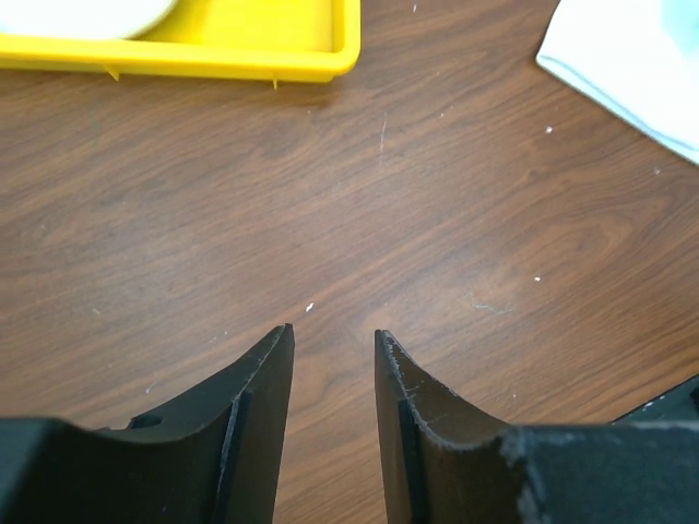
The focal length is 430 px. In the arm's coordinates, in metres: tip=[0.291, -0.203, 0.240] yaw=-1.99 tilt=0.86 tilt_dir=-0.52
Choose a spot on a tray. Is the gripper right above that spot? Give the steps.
Tray: at (297, 40)
Going straight down, the gripper lands at: (314, 297)
Gap right in the picture ≈ -0.016 m
Gap up in the picture ≈ 0.220 m
Picture right, in the arm's axes = (cos(yaw), sin(yaw)) = (cos(-1.99), sin(-1.99)) = (-0.407, -0.913)
Picture up, in the arm's axes = (-sin(yaw), cos(yaw)) = (0.913, -0.407)
Move = gap right × picture right + gap up × picture up = -0.016 × (-0.407, -0.913) + 0.220 × (0.913, -0.407) = (0.207, -0.075) m
New position = tip + move = (0.291, -0.203) + (0.207, -0.075) = (0.498, -0.278) m
Distance to move = √(0.207² + (-0.075)²) = 0.220 m
Lined up (within 0.02 m)? 0.220 ≥ 0.02, so no
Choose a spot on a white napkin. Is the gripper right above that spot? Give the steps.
White napkin: at (627, 54)
Going straight down, the gripper lands at: (314, 297)
Gap right in the picture ≈ 0.298 m
Gap up in the picture ≈ 0.233 m
Picture right, in the arm's axes = (cos(yaw), sin(yaw)) = (cos(-1.99), sin(-1.99)) = (-0.407, -0.913)
Picture up, in the arm's axes = (-sin(yaw), cos(yaw)) = (0.913, -0.407)
Move = gap right × picture right + gap up × picture up = 0.298 × (-0.407, -0.913) + 0.233 × (0.913, -0.407) = (0.091, -0.367) m
New position = tip + move = (0.291, -0.203) + (0.091, -0.367) = (0.382, -0.570) m
Distance to move = √(0.091² + (-0.367)²) = 0.378 m
Lined up (within 0.02 m)? 0.378 ≥ 0.02, so no
